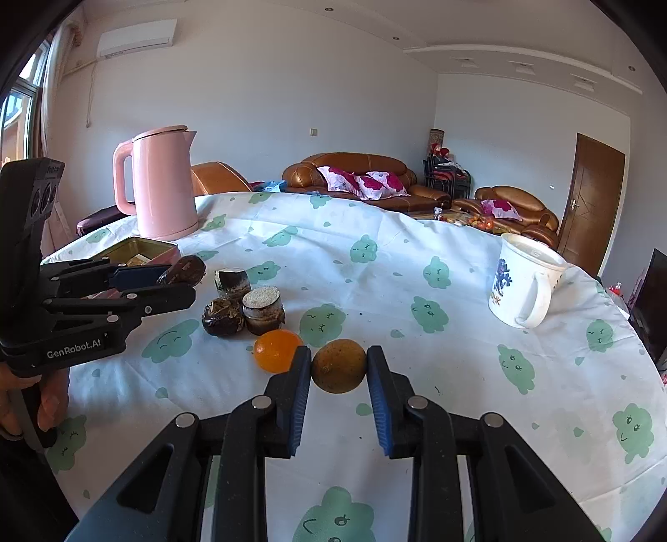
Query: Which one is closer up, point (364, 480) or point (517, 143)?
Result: point (364, 480)
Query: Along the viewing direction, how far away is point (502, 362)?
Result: ~8.3 inches
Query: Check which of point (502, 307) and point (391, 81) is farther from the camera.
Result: point (391, 81)
